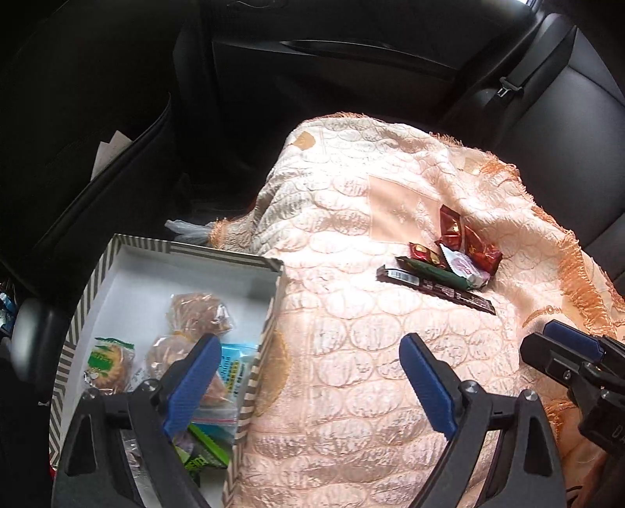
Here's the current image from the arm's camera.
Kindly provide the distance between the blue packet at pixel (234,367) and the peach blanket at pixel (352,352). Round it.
about 9 cm
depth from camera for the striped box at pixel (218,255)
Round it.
about 21 cm
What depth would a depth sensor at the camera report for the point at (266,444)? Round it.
about 14 cm
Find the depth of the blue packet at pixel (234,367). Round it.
about 17 cm
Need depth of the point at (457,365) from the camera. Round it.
about 17 cm
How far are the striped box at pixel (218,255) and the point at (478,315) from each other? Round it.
about 26 cm
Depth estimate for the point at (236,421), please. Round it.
about 13 cm
